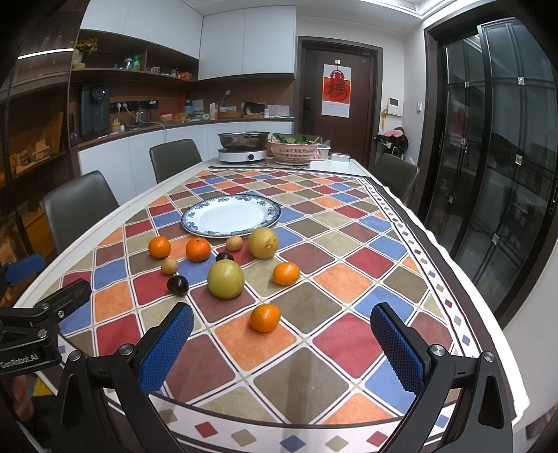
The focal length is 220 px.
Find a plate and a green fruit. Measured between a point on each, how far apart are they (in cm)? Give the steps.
Plate: at (223, 216), depth ≈ 46.2 cm
Green fruit: at (225, 277), depth ≈ 24.5 cm
Gap in the image plane ≈ 11.6 cm
Depth gap = 46.2 − 24.5 = 21.7 cm
Total distance = √(gap in the image plane² + depth gap²) = √(11.6² + 21.7²) = 24.6 cm
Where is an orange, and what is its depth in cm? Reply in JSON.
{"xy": [264, 316], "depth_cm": 21.2}
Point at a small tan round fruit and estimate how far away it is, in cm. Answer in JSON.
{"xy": [169, 266], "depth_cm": 28.2}
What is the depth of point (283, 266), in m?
0.28
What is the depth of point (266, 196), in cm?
58.5
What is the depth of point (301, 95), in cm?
201.5
